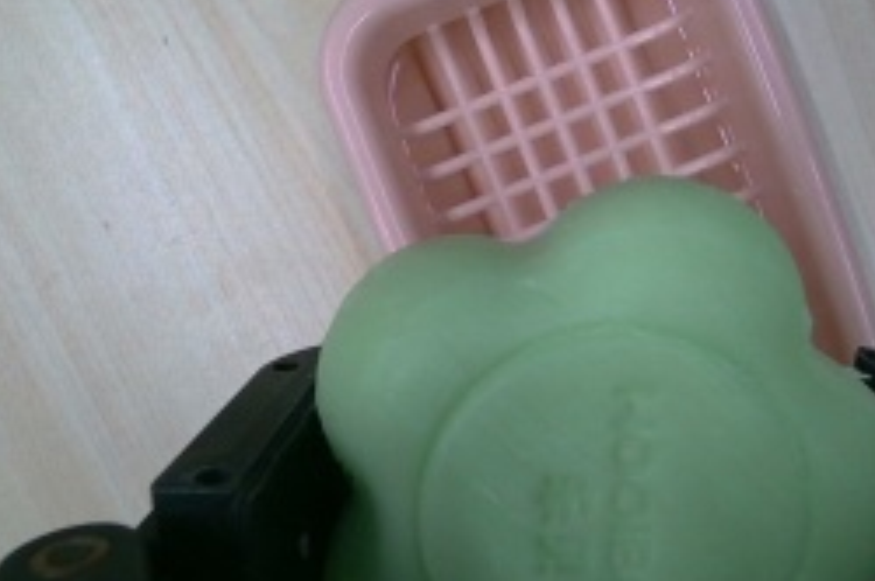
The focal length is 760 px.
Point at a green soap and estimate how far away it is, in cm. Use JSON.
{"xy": [631, 467], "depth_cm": 6.2}
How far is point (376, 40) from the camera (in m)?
0.146
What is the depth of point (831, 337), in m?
0.149
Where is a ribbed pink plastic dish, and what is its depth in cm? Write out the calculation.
Position in the image: (554, 64)
Edge pixels: (389, 246), (792, 94)
Size in the image = √((792 − 389)² + (246 − 94)²) = 431 px
True size ≈ 8.2 cm
Distance from the camera = focal length × true size / size in the image = 760 × 8.2 / 431 = 14.5 cm
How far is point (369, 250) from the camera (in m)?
0.180
